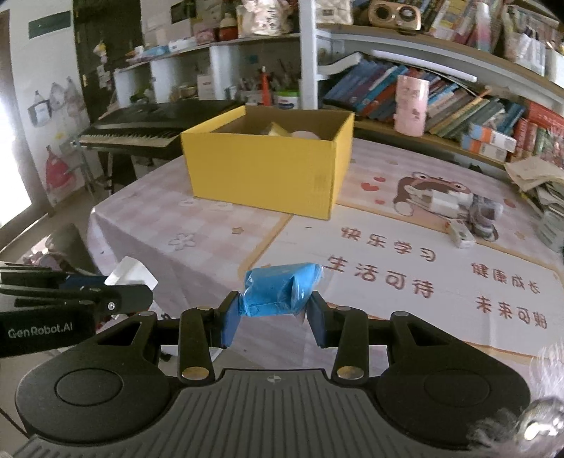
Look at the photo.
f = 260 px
d(the pink cup at pixel x=411, y=106, the point at x=253, y=107): 40.2 centimeters
white adapter in view: yes
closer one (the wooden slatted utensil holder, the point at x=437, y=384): not in the image
small white box (x, y): x=462, y=236
